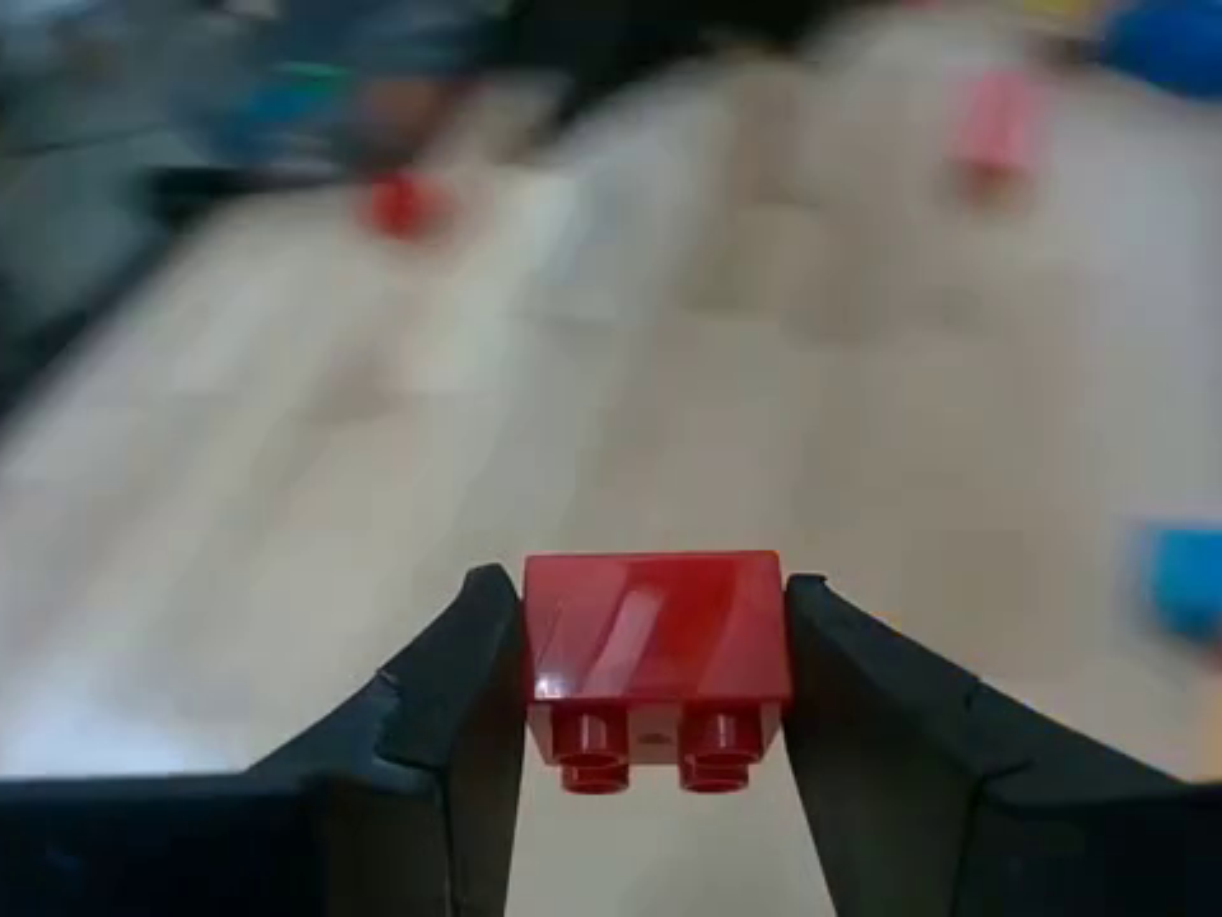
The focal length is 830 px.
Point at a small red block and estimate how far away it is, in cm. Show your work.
Pixel: (658, 661)
Edge pixels: (656, 552), (660, 761)
Apparent size = sqrt((660 - 656)^2 + (761 - 552)^2) = 209 px
Real size ≈ 2.5 cm
Distance = focal length * real size / apparent size = 830 * 2.5 / 209 = 9.9 cm
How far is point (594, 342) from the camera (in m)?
0.35
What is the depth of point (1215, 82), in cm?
31.7
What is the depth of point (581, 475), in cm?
30.4
